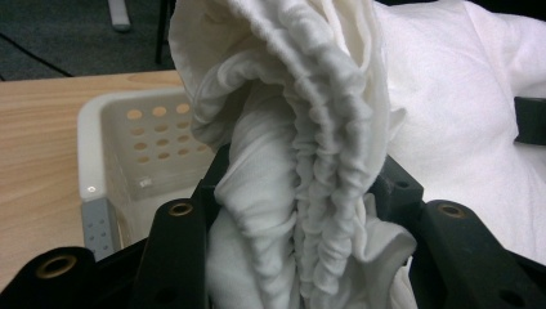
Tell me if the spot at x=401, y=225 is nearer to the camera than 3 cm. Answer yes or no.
no
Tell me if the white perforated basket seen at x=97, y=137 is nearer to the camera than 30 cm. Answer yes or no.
yes
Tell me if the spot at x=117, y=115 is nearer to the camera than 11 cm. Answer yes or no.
no
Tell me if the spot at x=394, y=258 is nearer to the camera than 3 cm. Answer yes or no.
no
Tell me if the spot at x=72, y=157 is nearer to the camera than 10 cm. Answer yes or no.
no
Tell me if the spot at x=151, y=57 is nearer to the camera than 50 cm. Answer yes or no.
no
